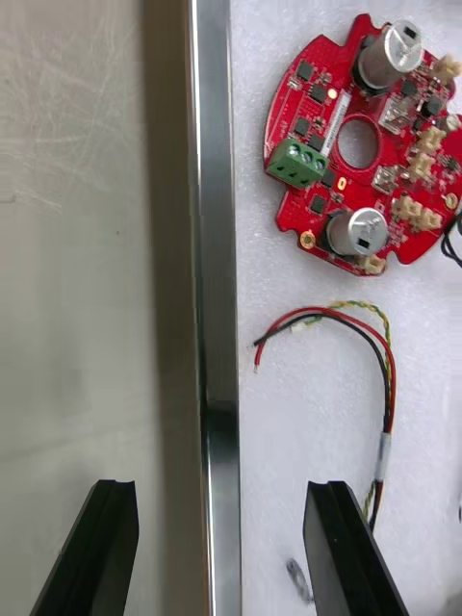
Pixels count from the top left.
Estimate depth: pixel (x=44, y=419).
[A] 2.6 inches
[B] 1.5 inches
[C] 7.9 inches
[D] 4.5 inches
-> [D]
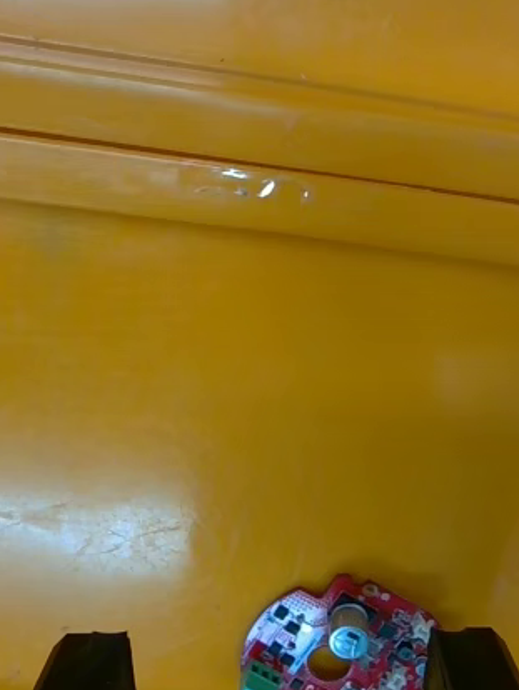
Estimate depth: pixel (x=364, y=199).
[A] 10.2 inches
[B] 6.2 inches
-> [B]
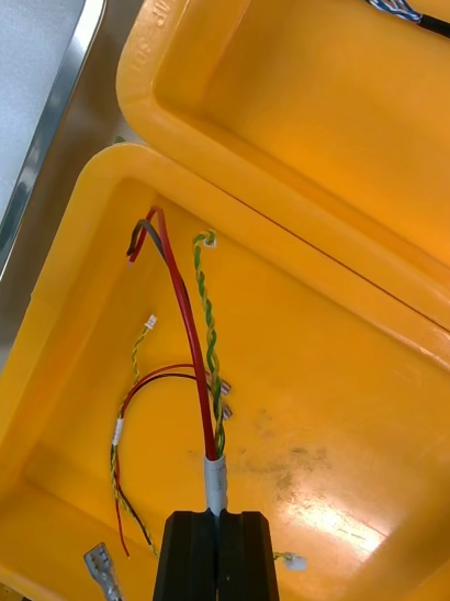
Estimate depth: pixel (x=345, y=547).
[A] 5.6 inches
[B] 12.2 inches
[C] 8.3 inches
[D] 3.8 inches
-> [B]
